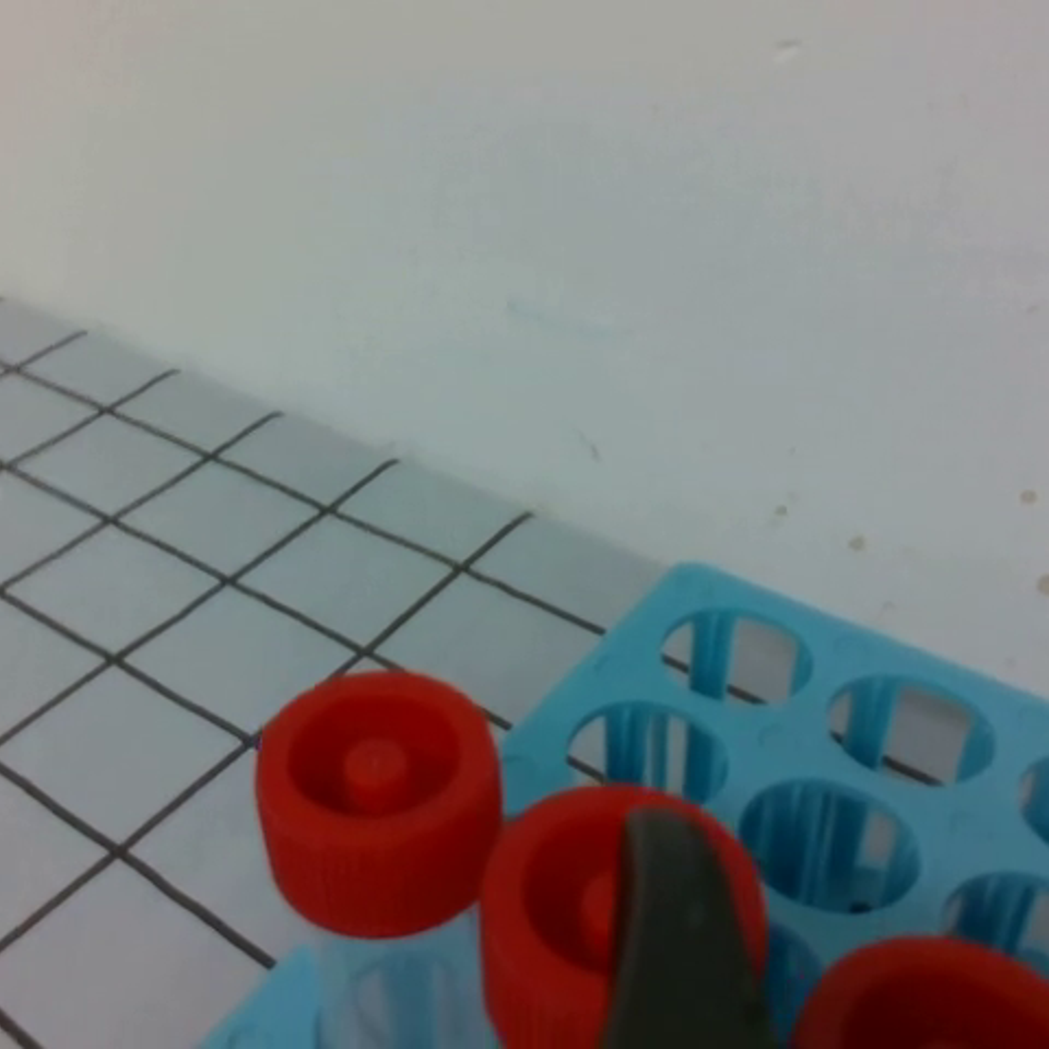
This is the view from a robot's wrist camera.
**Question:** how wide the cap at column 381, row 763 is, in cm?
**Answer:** 2.8 centimeters.

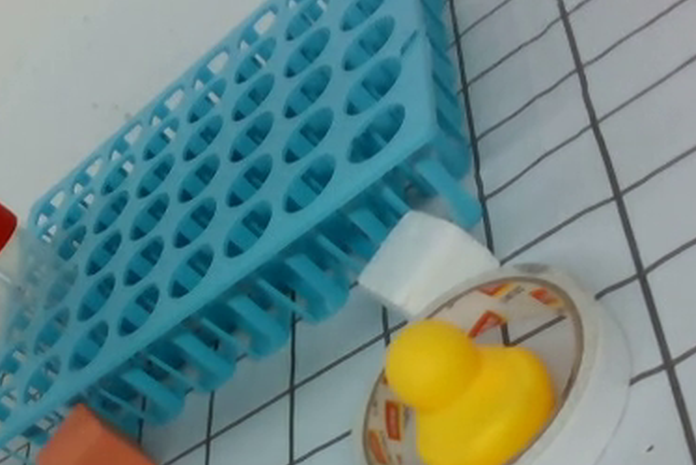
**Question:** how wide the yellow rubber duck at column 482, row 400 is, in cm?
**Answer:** 4.0 centimeters.

